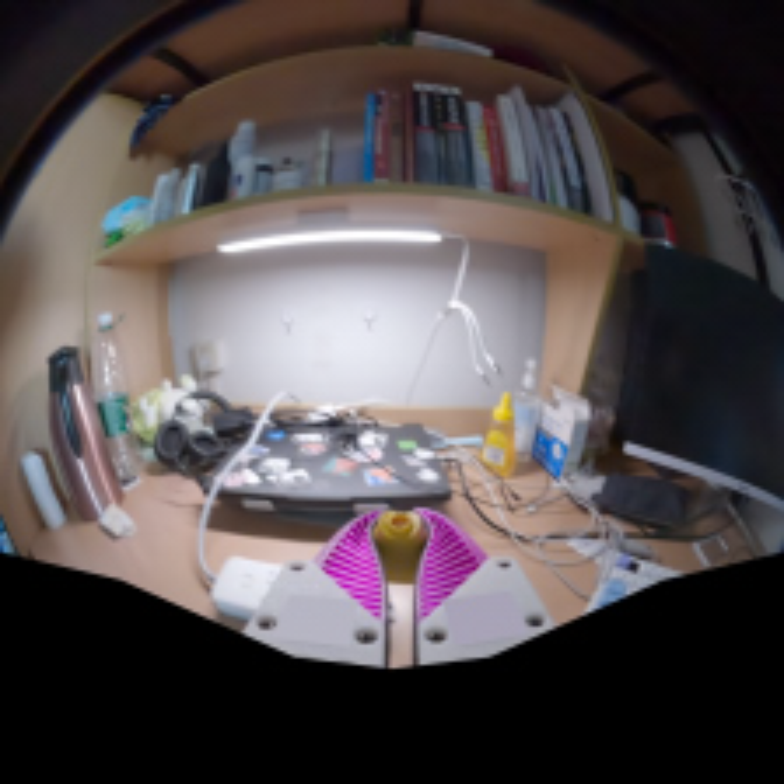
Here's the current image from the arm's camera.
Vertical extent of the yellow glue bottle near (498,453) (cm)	13.6
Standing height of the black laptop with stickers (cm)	8.3
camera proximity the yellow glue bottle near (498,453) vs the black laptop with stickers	black laptop with stickers
